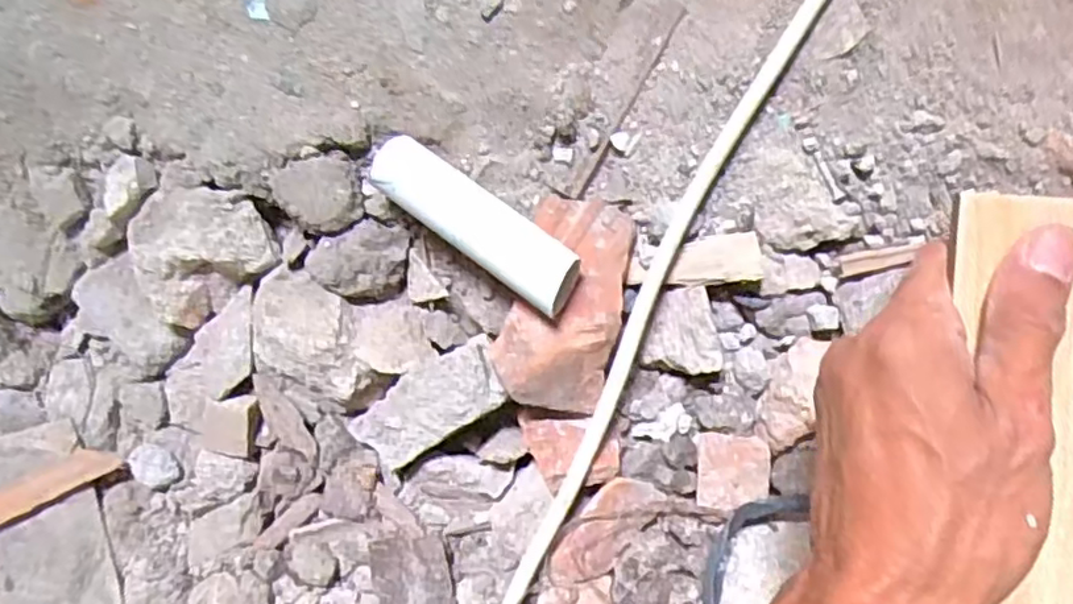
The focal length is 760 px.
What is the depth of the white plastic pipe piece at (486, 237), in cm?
38.3
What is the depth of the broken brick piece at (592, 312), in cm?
38.9
